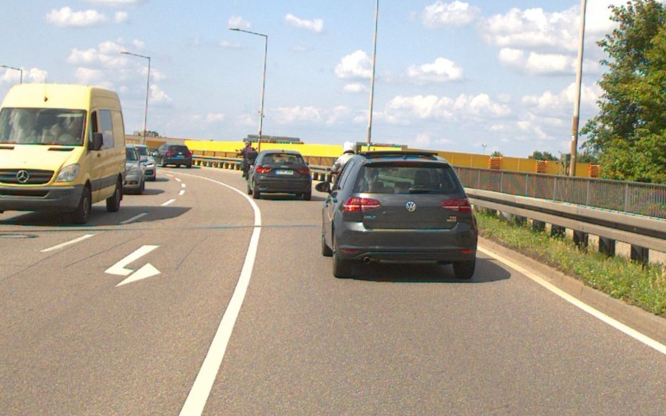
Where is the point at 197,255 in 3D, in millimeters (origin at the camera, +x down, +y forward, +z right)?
(636, 15348, -1909)

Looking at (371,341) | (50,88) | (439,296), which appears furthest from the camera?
(50,88)

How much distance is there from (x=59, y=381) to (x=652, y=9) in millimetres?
22020

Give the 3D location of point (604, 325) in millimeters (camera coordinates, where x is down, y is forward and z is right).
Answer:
(1005, 9619, 2436)

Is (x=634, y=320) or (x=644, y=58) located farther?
(x=644, y=58)

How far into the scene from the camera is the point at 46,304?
10.5 metres

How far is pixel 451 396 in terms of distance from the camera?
6725 millimetres

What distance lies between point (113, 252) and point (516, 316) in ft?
24.5

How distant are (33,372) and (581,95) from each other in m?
20.9

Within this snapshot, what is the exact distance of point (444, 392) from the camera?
22.8 feet

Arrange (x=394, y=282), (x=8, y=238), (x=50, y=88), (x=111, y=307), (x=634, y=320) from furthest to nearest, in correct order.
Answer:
(x=50, y=88) > (x=8, y=238) > (x=394, y=282) > (x=111, y=307) > (x=634, y=320)

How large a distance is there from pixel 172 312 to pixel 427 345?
2746 millimetres

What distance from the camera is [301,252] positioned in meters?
16.2

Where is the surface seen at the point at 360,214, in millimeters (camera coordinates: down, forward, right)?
(65, 12056, 306)

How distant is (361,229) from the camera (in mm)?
11988

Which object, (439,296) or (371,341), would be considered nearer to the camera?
(371,341)

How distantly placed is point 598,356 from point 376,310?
2737mm

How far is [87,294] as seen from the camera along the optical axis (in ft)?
36.9

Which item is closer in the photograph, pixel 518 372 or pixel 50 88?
pixel 518 372

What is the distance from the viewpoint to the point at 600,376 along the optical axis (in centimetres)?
744

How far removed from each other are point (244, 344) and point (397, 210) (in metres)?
3.86

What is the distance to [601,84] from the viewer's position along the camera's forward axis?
1055 inches

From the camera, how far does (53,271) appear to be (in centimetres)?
1330
